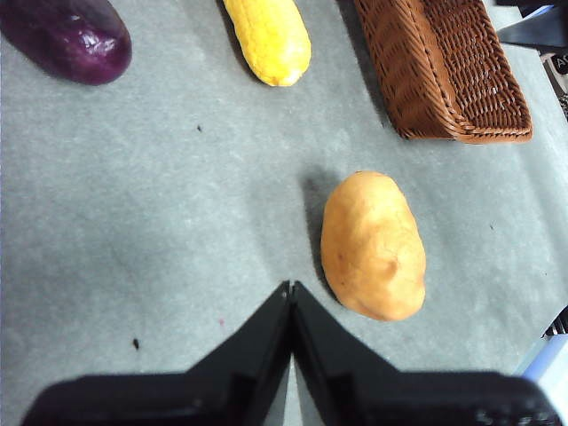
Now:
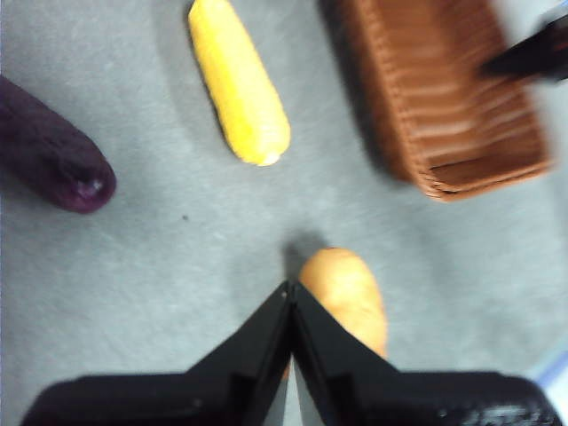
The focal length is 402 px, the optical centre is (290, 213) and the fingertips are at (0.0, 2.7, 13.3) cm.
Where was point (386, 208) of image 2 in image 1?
[395, 162]
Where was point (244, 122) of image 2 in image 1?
[268, 25]
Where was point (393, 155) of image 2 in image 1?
[409, 95]
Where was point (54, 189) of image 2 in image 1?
[61, 35]
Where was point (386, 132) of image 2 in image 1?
[401, 73]
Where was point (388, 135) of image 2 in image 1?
[404, 75]
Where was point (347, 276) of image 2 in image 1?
[386, 192]
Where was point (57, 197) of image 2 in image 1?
[63, 48]
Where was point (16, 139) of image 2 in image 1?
out of view
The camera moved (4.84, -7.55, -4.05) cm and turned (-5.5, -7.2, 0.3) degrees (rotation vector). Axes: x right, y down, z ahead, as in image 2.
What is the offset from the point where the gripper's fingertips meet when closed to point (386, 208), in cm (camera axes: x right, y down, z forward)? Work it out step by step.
Same point in image 1: (395, 162)
Lens distortion: small
Corrected for the turn = (395, 162) rotated by (5.5, 7.2, -0.3) degrees = (453, 118)
Disparity in y = 118 - 208 = -90 px
Pixels from centre = 118 - 213 = -95 px
Depth = (focal length × move down - pixels from centre × move ahead) / disparity = (402 × (-7.55) - (-95) × (-4.05)) / (-90) = (-3035.1 - 384.75) / (-90) = -3419.85 / (-90) = 38.0 cm
Right of the camera = (x - centre x) × depth / focal length = (386 - 290) × 38.0 / 402 = 9.1 cm
Down from the camera = (y - centre y) × depth / focal length = (208 - 213) × 38.0 / 402 = -0.5 cm
From the fingertips = (right, down, depth) - fingertips = (9.1, -0.5, 38.0) - (0.0, 2.7, 13.3) = (9.1, -3.2, 24.7) cm
Is that point where the fingertips would close? no
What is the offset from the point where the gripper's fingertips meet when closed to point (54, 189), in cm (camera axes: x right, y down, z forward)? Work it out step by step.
Same point in image 1: (61, 35)
Lens distortion: small
Corrected for the turn = (61, 35) rotated by (5.5, 7.2, -0.3) degrees = (114, 1)
Disparity in y = 1 - 189 = -188 px
Pixels from centre = 1 - 213 = -212 px
Depth = (focal length × move down - pixels from centre × move ahead) / disparity = (402 × (-7.55) - (-212) × (-4.05)) / (-188) = (-3035.1 - 858.6) / (-188) = -3893.7 / (-188) = 20.7 cm
Right of the camera = (x - centre x) × depth / focal length = (54 - 290) × 20.7 / 402 = -12.2 cm
Down from the camera = (y - centre y) × depth / focal length = (189 - 213) × 20.7 / 402 = -1.2 cm
From the fingertips = (right, down, depth) - fingertips = (-12.2, -1.2, 20.7) - (0.0, 2.7, 13.3) = (-12.2, -3.9, 7.4) cm
Is that point where the fingertips would close? no
